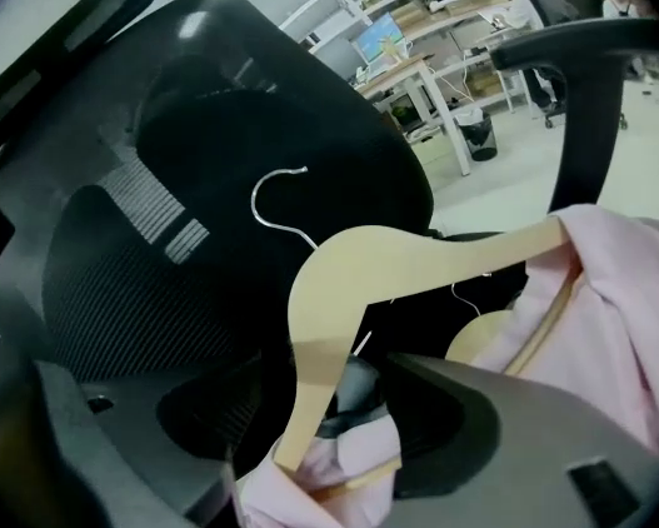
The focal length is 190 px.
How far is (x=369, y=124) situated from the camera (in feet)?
0.509

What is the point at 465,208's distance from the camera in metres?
0.804

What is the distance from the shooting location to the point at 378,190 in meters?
0.163

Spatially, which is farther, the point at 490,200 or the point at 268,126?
the point at 490,200

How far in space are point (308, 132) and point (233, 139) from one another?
0.060 m

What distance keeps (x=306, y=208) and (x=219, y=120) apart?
10.1 centimetres

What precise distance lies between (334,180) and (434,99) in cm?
107.9

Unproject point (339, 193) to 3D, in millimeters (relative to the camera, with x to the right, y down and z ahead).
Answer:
(8, -58, 149)

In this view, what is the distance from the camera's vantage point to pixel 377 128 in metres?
0.158

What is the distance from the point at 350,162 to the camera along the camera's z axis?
15.1 cm

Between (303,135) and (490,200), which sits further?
(490,200)

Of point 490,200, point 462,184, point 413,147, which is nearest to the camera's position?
point 490,200

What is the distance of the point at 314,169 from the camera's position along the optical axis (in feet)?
0.462

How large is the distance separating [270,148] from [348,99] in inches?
3.75

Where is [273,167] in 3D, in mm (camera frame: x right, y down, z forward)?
(-42, -74, 130)

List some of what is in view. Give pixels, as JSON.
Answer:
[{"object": "hanger", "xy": [347, 277]}]

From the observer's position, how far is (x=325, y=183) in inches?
5.71

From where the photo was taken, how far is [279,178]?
0.434 ft
